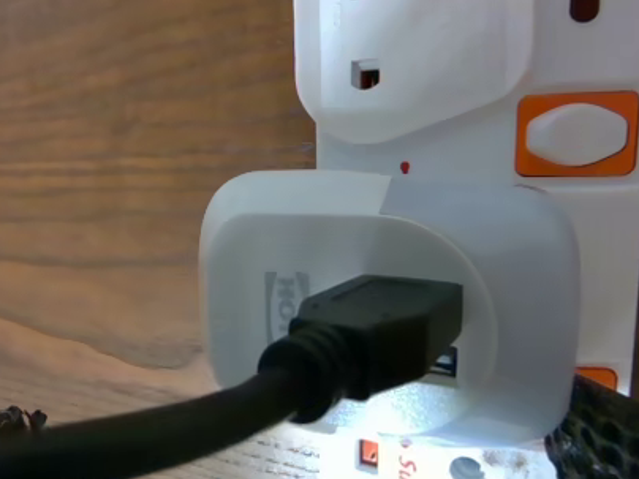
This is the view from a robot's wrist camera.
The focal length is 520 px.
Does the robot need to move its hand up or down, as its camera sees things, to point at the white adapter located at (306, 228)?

up

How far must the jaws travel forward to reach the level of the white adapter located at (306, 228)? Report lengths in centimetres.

about 0.8 centimeters

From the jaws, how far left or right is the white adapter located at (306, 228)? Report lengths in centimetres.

right 0.6 centimeters

